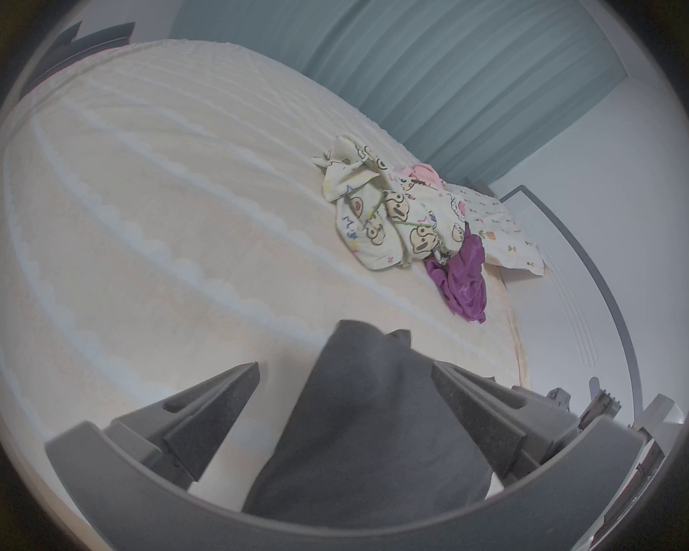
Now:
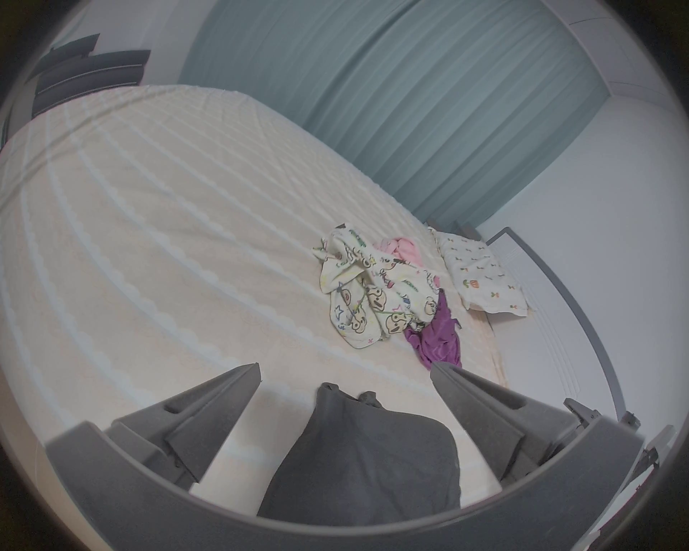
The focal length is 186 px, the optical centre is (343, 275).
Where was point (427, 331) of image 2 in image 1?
[455, 263]
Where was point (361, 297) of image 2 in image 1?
[377, 203]
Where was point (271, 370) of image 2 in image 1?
[247, 281]
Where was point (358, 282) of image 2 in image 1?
[373, 186]
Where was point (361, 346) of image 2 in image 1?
[378, 267]
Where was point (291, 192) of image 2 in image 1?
[288, 112]
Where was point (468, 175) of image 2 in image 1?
[481, 129]
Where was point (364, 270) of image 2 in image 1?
[379, 174]
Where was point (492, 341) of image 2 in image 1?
[506, 300]
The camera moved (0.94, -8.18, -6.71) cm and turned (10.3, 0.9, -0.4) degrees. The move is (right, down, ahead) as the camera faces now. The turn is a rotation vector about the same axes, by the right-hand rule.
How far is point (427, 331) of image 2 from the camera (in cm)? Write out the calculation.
Match in image 1: (455, 263)
Lens distortion: too large to triangulate
Depth ≈ 34.2 cm
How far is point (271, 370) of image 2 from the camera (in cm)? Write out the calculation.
Match in image 1: (247, 281)
Lens distortion: too large to triangulate
Depth ≈ 19.2 cm
